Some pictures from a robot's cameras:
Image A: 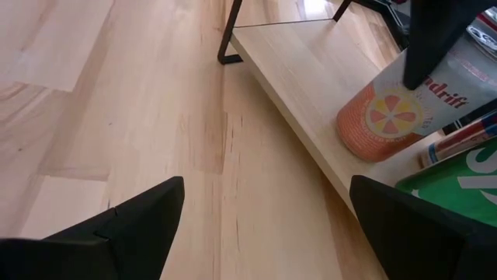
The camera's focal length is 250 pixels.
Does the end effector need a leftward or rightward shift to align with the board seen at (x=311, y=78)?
right
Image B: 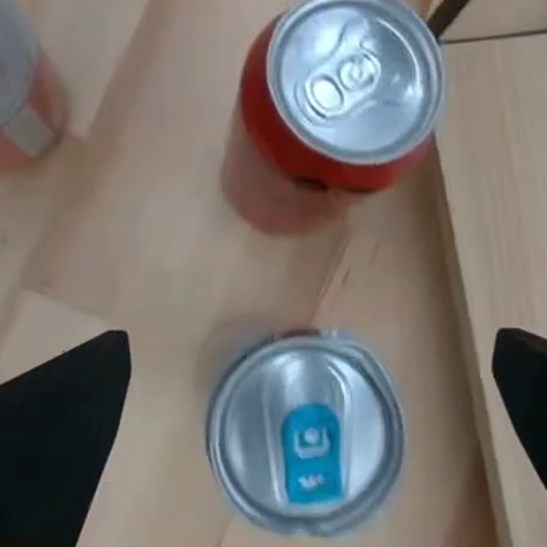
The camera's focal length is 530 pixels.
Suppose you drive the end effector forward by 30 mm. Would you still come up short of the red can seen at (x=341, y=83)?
yes
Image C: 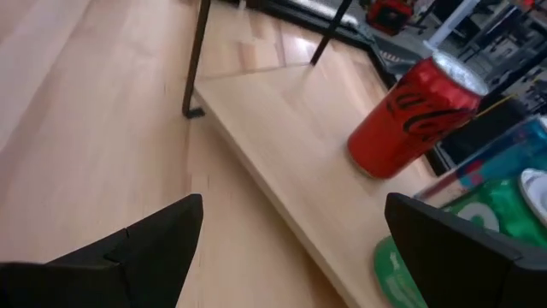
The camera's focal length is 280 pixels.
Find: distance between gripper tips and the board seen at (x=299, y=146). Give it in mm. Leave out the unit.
176
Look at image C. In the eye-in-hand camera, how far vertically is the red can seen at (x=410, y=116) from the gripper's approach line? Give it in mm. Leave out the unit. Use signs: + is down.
-2
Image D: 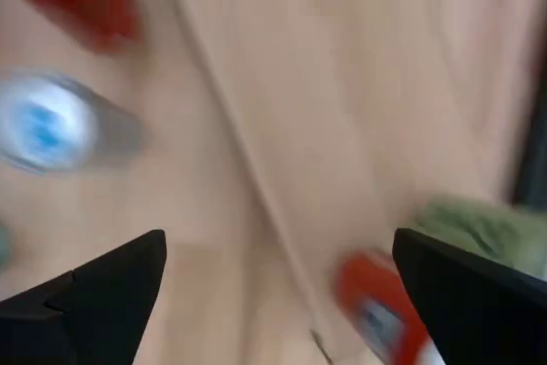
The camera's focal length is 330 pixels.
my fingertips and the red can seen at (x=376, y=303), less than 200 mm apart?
yes
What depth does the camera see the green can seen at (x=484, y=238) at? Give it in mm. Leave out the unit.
231
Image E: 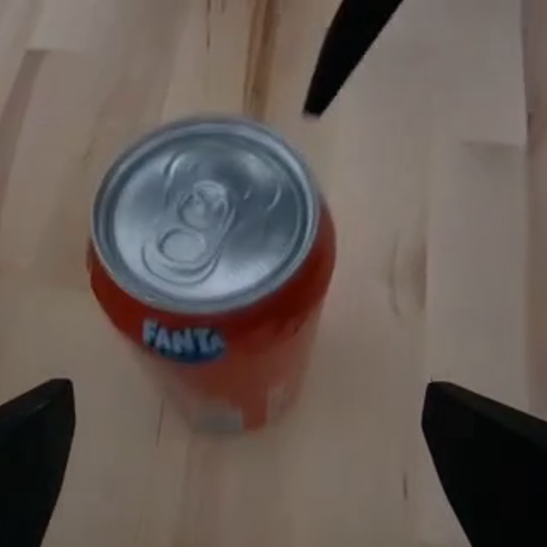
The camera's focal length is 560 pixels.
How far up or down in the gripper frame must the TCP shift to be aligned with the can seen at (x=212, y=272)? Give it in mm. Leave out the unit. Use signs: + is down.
-21
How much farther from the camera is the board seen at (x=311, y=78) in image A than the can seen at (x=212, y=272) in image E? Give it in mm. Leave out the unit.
157
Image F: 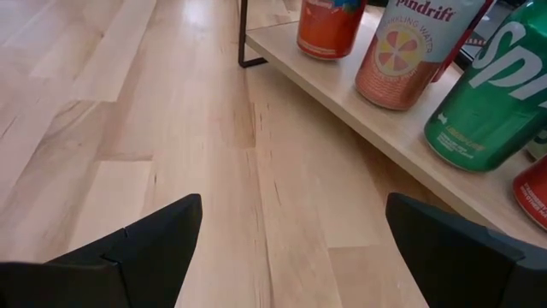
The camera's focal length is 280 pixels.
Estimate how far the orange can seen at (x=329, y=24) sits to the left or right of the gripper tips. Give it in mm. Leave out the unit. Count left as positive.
-49
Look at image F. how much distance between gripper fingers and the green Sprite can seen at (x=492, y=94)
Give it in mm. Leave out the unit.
170
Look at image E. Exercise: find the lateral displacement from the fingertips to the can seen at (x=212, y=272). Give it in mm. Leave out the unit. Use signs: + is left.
8
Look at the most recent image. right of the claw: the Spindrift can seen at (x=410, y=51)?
yes
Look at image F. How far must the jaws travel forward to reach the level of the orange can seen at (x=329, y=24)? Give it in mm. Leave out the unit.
224
